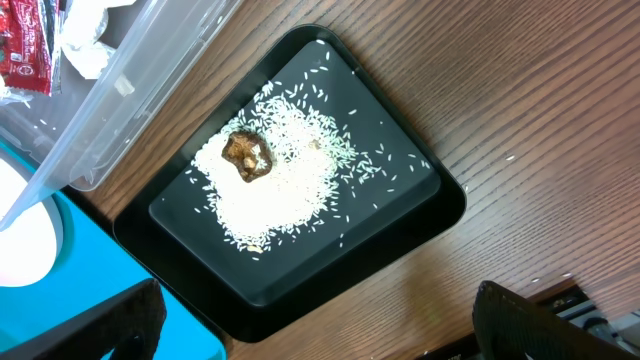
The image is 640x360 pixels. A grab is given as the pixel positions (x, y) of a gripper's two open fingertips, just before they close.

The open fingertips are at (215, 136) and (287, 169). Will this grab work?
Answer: Yes

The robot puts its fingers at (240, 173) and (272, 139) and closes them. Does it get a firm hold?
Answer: Yes

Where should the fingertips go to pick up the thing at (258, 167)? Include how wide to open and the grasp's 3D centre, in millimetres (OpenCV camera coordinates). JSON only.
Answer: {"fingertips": [[234, 170], [269, 134]], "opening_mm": 49, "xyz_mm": [-57, -22, 283]}

